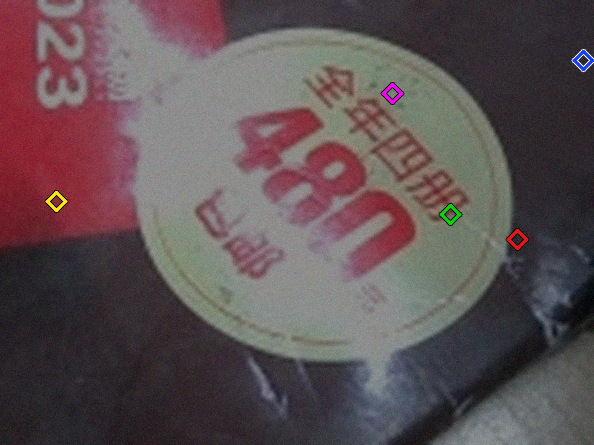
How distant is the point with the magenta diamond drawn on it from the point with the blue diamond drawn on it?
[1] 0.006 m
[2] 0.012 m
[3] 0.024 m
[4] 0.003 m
[3] 0.024 m

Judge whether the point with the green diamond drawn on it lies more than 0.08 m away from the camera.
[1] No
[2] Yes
[2] Yes

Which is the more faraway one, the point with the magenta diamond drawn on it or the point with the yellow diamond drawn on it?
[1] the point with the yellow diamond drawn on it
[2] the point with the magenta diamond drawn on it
[2] the point with the magenta diamond drawn on it

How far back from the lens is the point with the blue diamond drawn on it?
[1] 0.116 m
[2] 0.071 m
[1] 0.116 m

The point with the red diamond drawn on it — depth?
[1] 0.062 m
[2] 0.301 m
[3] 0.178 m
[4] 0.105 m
[4] 0.105 m

